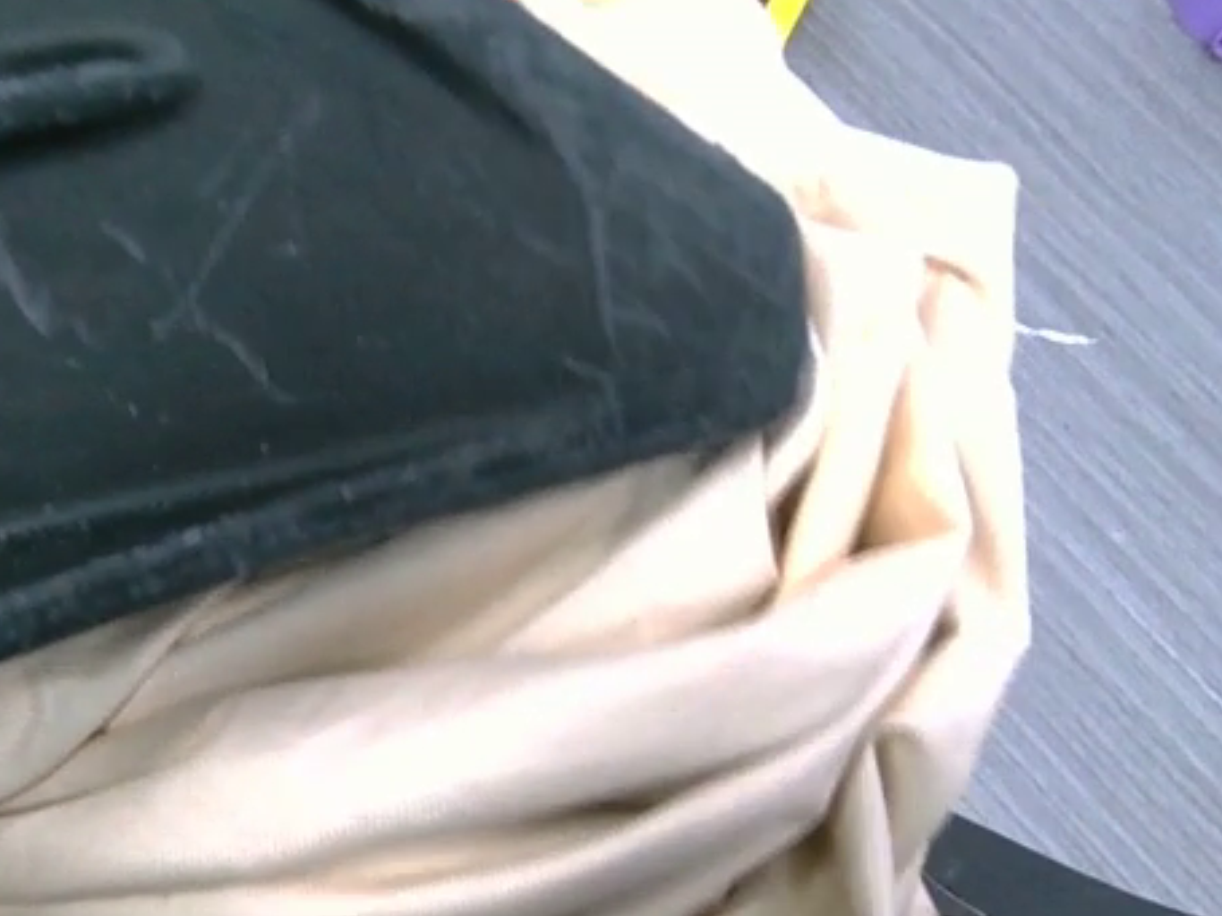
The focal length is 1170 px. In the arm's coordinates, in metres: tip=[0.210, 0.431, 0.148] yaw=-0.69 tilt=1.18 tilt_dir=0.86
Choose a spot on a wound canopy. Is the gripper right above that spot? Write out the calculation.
Wound canopy: pixel (471, 828)
Where the gripper would land: (436, 718)
Offset right in the picture ~ 0.001 m
Offset up in the picture ~ -0.023 m
Picture right, in the arm's axes = (cos(yaw), sin(yaw)) = (cos(-0.69), sin(-0.69)) = (0.771, -0.637)
Picture up, in the arm's axes = (-sin(yaw), cos(yaw)) = (0.637, 0.771)
Move = offset right * picture right + offset up * picture up = 0.001 * (0.771, -0.637) + (-0.023) * (0.637, 0.771) = (-0.014, -0.018) m
New position = tip + move = (0.210, 0.431) + (-0.014, -0.018) = (0.196, 0.413) m
Length of the move = sqrt((-0.014)**2 + (-0.018)**2) = 0.023 m
Lined up (within 0.02 m)? 0.023 >= 0.02, so no
